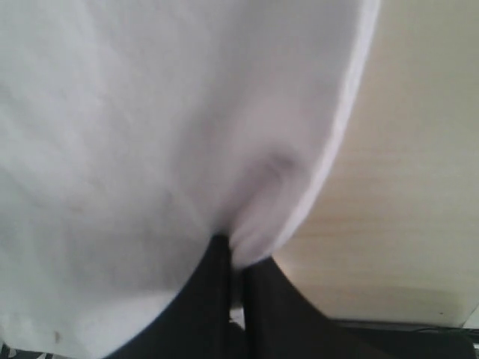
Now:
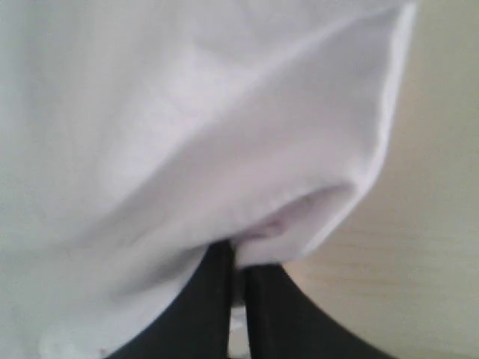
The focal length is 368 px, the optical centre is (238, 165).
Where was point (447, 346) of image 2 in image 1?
[403, 289]
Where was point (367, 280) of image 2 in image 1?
[308, 227]
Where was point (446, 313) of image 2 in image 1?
[399, 255]
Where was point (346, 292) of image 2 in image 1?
[288, 242]
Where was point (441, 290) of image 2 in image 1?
[391, 230]
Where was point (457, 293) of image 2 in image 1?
[410, 232]
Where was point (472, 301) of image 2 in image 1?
[427, 239]
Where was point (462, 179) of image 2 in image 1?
[405, 93]
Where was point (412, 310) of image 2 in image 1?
[362, 255]
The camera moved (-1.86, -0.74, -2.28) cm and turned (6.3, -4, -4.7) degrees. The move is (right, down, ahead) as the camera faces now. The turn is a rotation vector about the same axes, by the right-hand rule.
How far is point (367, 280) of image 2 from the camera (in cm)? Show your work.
Same point in image 1: (308, 227)
Lens distortion: small
With the camera's turn undone = (308, 227) rotated by (-6.3, 4, 4.7) degrees = (330, 278)
Parallax in x = 330 - 367 = -37 px
Pixels from centre = 330 - 238 = 92 px
Depth = (focal length · move right - pixels from centre · move ahead) / parallax = (368 · (-1.86) - 92 · (-2.28)) / (-37) = (-684.48 - (-209.76)) / (-37) = -474.72 / (-37) = 12.8 cm
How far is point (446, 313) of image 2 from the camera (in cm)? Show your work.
Same point in image 1: (399, 255)
Lens distortion: small
With the camera's turn undone = (399, 255) rotated by (-6.3, 4, 4.7) degrees = (427, 318)
Parallax in x = 427 - 446 = -19 px
Pixels from centre = 427 - 238 = 189 px
Depth = (focal length · move right - pixels from centre · move ahead) / parallax = (368 · (-1.86) - 189 · (-2.28)) / (-19) = (-684.48 - (-430.92)) / (-19) = -253.56 / (-19) = 13.3 cm
